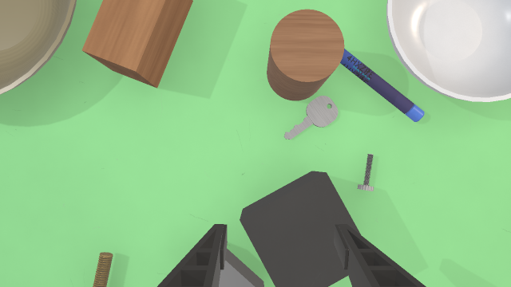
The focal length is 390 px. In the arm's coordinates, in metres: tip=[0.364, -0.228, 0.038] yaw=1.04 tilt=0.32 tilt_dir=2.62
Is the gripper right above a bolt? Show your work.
Bolt: pixel (367, 174)
Where the gripper would land: (270, 205)
Error right in the picture: about 0.078 m
Error up in the picture: about 0.018 m
Picture right, in the arm's axes = (cos(yaw), sin(yaw)) = (cos(1.04), sin(1.04)) = (0.506, 0.862)
Picture up, in the arm's axes = (-sin(yaw), cos(yaw)) = (-0.862, 0.506)
Move = error right * picture right + error up * picture up = 0.078 * (0.506, 0.862) + 0.018 * (-0.862, 0.506) = (0.024, 0.076) m
Target = tip + move = (0.364, -0.228) + (0.024, 0.076) = (0.388, -0.152) m
Length of the move = sqrt(0.024^2 + 0.076^2) = 0.080 m
Lined up (within 0.02 m)? 0.080 >= 0.02, so no
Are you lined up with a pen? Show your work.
Pen: pixel (382, 87)
Where the gripper would land: (270, 205)
Error right in the picture: about 0.089 m
Error up in the picture: about 0.086 m
Picture right, in the arm's axes = (cos(yaw), sin(yaw)) = (cos(1.04), sin(1.04)) = (0.506, 0.862)
Picture up, in the arm's axes = (-sin(yaw), cos(yaw)) = (-0.862, 0.506)
Move = error right * picture right + error up * picture up = 0.089 * (0.506, 0.862) + 0.086 * (-0.862, 0.506) = (-0.029, 0.120) m
Target = tip + move = (0.364, -0.228) + (-0.029, 0.120) = (0.335, -0.108) m
Length of the move = sqrt((-0.029)^2 + 0.120^2) = 0.123 m
Lined up (within 0.02 m)? 0.123 >= 0.02, so no
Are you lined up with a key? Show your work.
Key: pixel (315, 115)
Where the gripper would land: (270, 205)
Error right in the picture: about 0.038 m
Error up in the picture: about 0.064 m
Picture right, in the arm's axes = (cos(yaw), sin(yaw)) = (cos(1.04), sin(1.04)) = (0.506, 0.862)
Picture up, in the arm's axes = (-sin(yaw), cos(yaw)) = (-0.862, 0.506)
Move = error right * picture right + error up * picture up = 0.038 * (0.506, 0.862) + 0.064 * (-0.862, 0.506) = (-0.036, 0.065) m
Target = tip + move = (0.364, -0.228) + (-0.036, 0.065) = (0.328, -0.163) m
Length of the move = sqrt((-0.036)^2 + 0.065^2) = 0.074 m
Lined up (within 0.02 m)? 0.074 >= 0.02, so no
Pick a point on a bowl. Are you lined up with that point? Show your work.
Bowl: pixel (455, 45)
Where the gripper would land: (270, 205)
Error right in the picture: about 0.150 m
Error up in the picture: about 0.120 m
Picture right, in the arm's axes = (cos(yaw), sin(yaw)) = (cos(1.04), sin(1.04)) = (0.506, 0.862)
Picture up, in the arm's axes = (-sin(yaw), cos(yaw)) = (-0.862, 0.506)
Move = error right * picture right + error up * picture up = 0.150 * (0.506, 0.862) + 0.120 * (-0.862, 0.506) = (-0.028, 0.190) m
Target = tip + move = (0.364, -0.228) + (-0.028, 0.190) = (0.336, -0.038) m
Length of the move = sqrt((-0.028)^2 + 0.190^2) = 0.192 m
Lined up (within 0.02 m)? 0.192 >= 0.02, so no
